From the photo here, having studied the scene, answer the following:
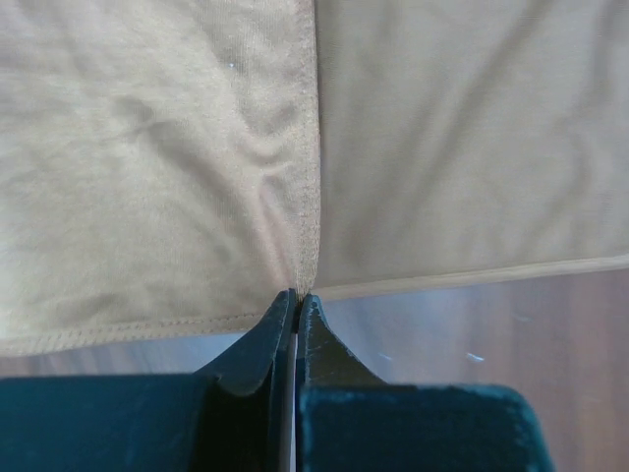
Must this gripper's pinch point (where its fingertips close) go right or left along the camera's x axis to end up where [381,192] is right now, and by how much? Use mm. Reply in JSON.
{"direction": "right", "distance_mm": 37}

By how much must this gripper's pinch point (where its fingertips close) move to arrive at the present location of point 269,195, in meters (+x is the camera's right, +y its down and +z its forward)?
(-0.014, -0.043, 0.018)

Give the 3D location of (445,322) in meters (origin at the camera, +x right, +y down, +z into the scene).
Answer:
(0.063, 0.042, 0.193)

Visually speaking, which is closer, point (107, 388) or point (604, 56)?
point (107, 388)

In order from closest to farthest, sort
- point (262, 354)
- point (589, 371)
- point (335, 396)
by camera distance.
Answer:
point (335, 396), point (262, 354), point (589, 371)

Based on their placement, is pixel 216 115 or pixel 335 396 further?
pixel 216 115

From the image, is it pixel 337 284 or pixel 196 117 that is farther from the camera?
pixel 337 284

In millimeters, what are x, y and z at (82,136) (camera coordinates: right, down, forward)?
(-103, -44, 163)

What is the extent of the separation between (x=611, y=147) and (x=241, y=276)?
0.620 feet

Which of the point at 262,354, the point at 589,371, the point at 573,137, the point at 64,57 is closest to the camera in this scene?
the point at 262,354

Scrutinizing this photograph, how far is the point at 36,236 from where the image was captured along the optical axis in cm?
16.5

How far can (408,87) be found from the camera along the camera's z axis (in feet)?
0.57

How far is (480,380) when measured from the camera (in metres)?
0.20

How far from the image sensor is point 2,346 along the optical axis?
0.554ft

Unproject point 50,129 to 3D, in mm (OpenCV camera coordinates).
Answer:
(-115, -47, 162)

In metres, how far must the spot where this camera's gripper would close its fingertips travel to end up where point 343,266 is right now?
0.04

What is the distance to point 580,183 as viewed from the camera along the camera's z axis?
7.36 inches

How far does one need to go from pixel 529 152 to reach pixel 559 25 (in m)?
0.06

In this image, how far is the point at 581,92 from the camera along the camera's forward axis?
0.18 m

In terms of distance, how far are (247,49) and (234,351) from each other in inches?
5.05

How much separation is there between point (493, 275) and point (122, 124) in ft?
0.61

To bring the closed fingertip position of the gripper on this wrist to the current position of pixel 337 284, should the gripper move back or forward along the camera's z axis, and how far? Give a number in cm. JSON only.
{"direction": "forward", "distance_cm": 3.7}

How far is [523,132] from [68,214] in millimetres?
211

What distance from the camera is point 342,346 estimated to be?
0.09 m

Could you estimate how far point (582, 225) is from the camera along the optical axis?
0.625 ft

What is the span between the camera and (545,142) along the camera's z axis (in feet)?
0.60

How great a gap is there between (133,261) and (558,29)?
22.0cm
